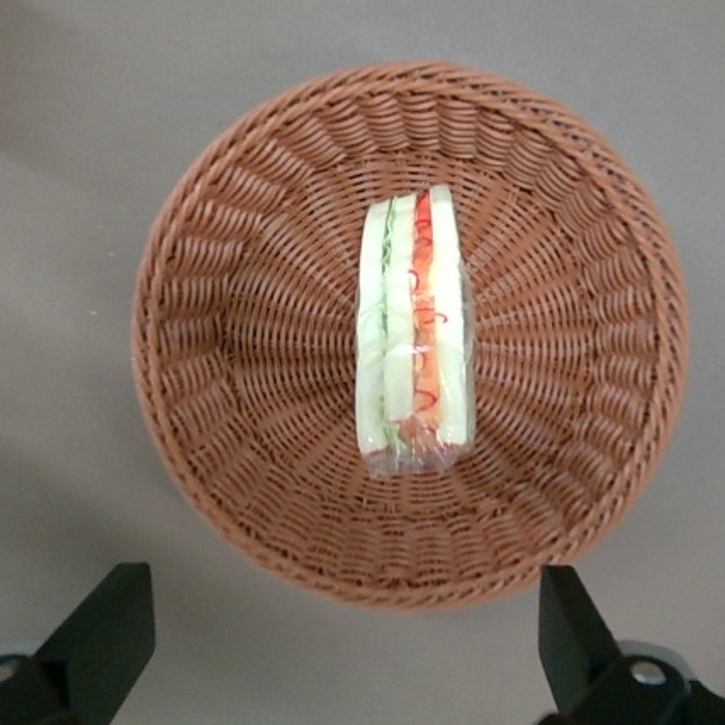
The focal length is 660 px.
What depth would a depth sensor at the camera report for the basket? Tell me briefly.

Somewhere near 15.3 inches.

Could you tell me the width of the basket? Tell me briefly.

Something like 11.4 inches.

